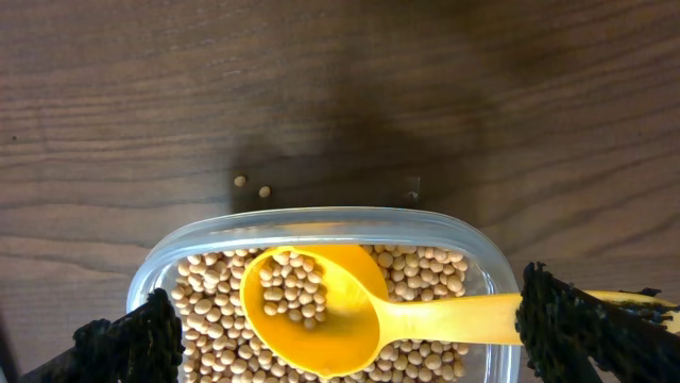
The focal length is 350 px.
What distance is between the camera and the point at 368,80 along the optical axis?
184 mm

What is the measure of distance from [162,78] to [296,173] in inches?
3.59

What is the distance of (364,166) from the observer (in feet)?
0.645

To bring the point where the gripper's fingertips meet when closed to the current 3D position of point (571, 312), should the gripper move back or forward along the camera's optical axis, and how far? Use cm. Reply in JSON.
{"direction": "back", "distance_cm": 2.0}

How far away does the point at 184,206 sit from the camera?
20.8 cm

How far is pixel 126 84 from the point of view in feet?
0.628

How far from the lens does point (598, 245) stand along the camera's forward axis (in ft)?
0.661

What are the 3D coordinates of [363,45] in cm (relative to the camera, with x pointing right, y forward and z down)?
(1.4, 18.0, -7.5)

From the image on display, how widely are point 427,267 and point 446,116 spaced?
82mm

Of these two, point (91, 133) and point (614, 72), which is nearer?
point (614, 72)

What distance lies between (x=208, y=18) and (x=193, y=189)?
0.095m

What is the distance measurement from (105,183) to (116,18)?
0.094 meters

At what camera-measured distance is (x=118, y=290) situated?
226mm

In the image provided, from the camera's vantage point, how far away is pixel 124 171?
0.205 m

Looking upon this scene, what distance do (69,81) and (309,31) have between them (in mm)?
139

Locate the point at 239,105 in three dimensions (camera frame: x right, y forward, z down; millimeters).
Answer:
(-54, 191, -46)

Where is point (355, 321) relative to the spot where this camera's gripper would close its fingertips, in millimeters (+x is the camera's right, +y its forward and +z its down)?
(9, 69, 28)

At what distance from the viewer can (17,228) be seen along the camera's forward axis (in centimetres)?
21.8

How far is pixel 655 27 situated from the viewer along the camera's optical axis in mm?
172

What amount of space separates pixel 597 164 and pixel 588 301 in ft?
0.490

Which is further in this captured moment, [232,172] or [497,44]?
[232,172]

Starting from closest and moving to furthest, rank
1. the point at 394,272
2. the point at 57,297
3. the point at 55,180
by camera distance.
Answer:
the point at 394,272 → the point at 55,180 → the point at 57,297

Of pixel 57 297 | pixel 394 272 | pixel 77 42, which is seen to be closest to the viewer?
pixel 394 272

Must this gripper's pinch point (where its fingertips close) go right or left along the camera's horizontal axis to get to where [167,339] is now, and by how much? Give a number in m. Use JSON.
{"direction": "left", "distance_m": 0.044}

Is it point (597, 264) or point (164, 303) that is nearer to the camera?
point (164, 303)

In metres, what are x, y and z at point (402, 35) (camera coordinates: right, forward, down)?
(0.034, 0.178, -0.080)

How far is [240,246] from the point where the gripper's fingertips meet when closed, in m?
0.053
